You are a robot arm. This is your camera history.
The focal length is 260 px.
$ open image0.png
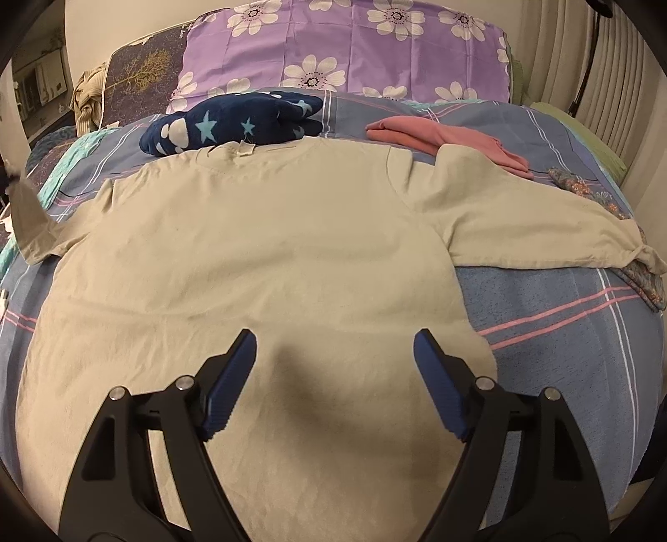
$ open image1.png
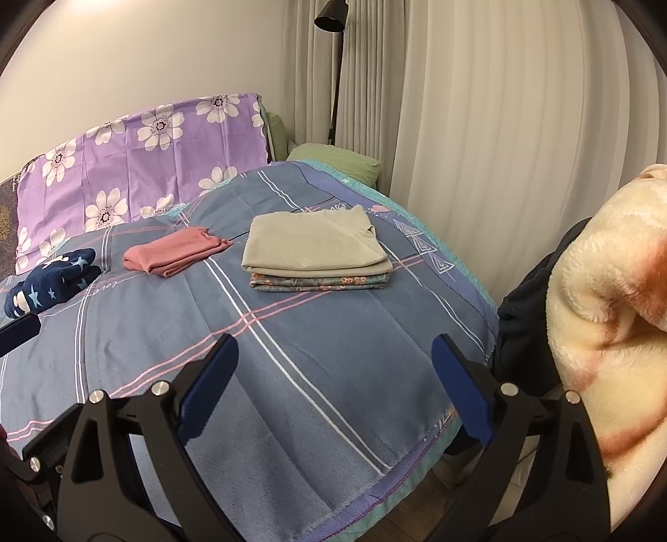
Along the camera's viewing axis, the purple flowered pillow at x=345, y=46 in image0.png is 0.718 m out.
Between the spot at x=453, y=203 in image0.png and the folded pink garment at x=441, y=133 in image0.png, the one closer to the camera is the spot at x=453, y=203 in image0.png.
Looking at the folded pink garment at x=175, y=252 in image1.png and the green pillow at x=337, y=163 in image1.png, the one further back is the green pillow.
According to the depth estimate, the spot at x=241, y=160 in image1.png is 1.130 m from the camera.
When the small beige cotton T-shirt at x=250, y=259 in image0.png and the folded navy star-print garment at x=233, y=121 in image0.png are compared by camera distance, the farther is the folded navy star-print garment.
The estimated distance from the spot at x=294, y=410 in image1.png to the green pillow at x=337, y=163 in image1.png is 0.875 m.
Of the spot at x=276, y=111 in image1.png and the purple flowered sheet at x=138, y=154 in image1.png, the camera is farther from the spot at x=276, y=111 in image1.png.
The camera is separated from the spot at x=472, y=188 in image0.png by 0.240 m.
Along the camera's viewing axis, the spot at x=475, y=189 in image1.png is 0.820 m out.
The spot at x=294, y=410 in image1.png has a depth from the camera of 0.244 m.
